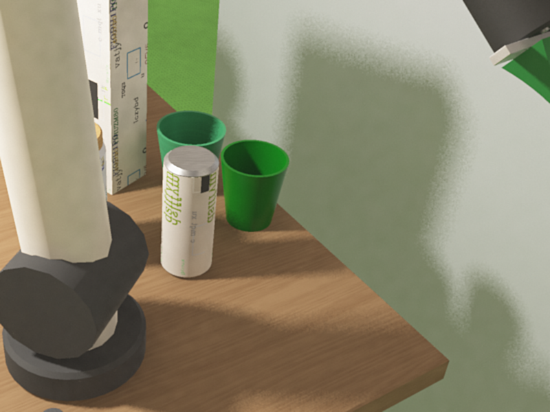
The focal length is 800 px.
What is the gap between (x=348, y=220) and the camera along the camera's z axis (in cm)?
143.6

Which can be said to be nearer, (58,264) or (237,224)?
(58,264)

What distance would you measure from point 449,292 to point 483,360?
0.116 metres

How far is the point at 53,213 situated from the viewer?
1.974 ft

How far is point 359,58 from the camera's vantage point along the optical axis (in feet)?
4.233

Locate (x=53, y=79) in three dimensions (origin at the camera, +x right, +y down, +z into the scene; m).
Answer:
(-0.152, -0.086, 0.547)

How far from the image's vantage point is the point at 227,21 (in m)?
1.587

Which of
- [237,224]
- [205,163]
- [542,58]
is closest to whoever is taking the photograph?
[542,58]

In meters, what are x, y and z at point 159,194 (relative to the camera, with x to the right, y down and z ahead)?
(-0.136, -0.013, 0.944)

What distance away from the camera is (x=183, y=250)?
803 mm

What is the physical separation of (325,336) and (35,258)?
29.7 cm

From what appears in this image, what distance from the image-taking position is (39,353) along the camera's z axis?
2.232ft

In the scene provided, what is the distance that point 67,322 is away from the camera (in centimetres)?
63.6

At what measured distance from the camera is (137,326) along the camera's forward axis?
2.357ft

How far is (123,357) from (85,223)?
0.450 feet

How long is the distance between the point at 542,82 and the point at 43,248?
384 mm

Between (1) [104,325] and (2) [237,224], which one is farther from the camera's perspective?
(2) [237,224]

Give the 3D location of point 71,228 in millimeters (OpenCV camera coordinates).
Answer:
(-156, 17, 613)

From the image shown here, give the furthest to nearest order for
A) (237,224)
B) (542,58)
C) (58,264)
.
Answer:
(237,224), (58,264), (542,58)

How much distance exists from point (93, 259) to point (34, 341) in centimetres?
9.1

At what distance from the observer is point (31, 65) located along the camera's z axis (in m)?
0.535

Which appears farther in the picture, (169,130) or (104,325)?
(169,130)

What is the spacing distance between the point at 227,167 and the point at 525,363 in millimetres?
590
